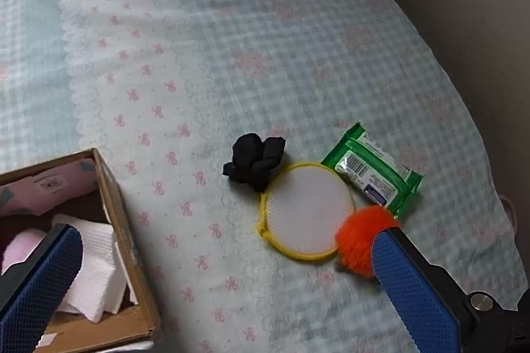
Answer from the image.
In pixel coordinates, is x of the orange pom-pom minus x of the black scrunchie positive or negative?
Answer: positive
If the photo were rotated 90 degrees clockwise, which would be further right: the green wipes pack or the orange pom-pom?
Answer: the green wipes pack
Suppose the image were accidentally flipped horizontally. Would the black scrunchie then show up to the right or left of the orange pom-pom?
Answer: right
In a Cartesian frame with y pointing up over the image, would subtracting the y of the green wipes pack from the y of the orange pom-pom give a positive or negative number?
Answer: negative
Which side should I shove the green wipes pack from, left or right, so it slides out of the frame across the more distant side edge?
Answer: right
Turned upside down by a half turn, would the image show the green wipes pack in its right half?
Answer: no
